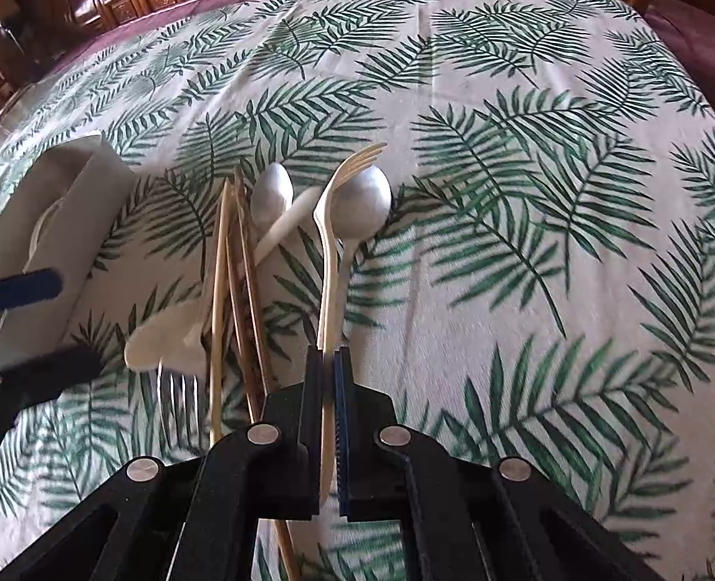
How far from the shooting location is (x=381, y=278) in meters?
0.203

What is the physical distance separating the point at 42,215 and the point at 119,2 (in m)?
1.469

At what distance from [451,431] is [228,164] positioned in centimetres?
24.0

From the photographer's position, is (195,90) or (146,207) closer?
(146,207)

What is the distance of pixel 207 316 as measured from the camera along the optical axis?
198mm

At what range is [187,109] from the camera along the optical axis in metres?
0.330

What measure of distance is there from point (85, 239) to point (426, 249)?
24.7cm

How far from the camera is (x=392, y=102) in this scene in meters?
0.273

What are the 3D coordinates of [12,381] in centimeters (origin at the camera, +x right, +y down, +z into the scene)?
(-11.9, 3.5, 9.1)

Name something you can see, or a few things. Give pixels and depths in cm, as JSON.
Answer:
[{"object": "cream plastic fork", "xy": [330, 244], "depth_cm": 19.3}]

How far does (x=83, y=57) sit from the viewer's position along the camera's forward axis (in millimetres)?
988

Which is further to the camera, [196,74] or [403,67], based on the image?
[196,74]

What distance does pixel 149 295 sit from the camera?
0.225 metres

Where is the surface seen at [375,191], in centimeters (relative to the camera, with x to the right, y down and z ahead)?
(1.1, -5.8, 22.1)

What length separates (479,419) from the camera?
0.528 ft

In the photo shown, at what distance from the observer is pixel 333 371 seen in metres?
0.119

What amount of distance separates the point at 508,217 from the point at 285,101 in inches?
8.33
